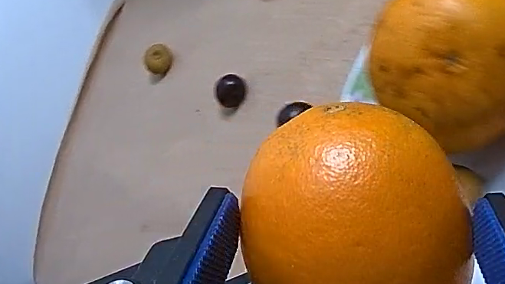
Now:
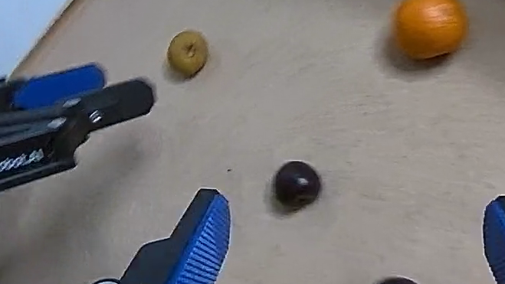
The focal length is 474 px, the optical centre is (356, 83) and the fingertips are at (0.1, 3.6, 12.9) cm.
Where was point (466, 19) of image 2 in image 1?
out of view
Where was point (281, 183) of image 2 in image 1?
[219, 91]
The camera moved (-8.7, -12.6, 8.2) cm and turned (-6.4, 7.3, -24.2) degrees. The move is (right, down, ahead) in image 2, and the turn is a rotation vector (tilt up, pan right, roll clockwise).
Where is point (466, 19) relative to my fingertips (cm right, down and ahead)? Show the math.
In image 1: out of view, so can't triangulate
Depth: about 23.0 cm
Right of the camera: about 5.5 cm
Down from the camera: about -3.2 cm
Offset = (right, down, depth) - fingertips = (5.5, -3.2, 23.0) - (0.1, 3.6, 12.9) = (5.4, -6.8, 10.1) cm
Between the fingers? no
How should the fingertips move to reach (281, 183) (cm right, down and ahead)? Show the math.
In image 1: (219, 91)
Lens distortion: small
With the camera's turn undone = (219, 91) rotated by (6.4, -7.3, 24.2) degrees = (171, -35)
Parallax in y = -35 - 183 = -218 px
Pixels from centre = -35 - 83 = -118 px
Depth = (focal length * move down - pixels from centre * move ahead) / parallax = (474 * (-12.6) - (-118) * 8.2) / (-218) = (-5972.4 - (-967.6)) / (-218) = -5004.8 / (-218) = 23.0 cm
Right of the camera: about -3.7 cm
Down from the camera: about 5.0 cm
Offset = (right, down, depth) - fingertips = (-3.7, 5.0, 23.0) - (0.1, 3.6, 12.9) = (-3.8, 1.4, 10.1) cm
Between the fingers? no
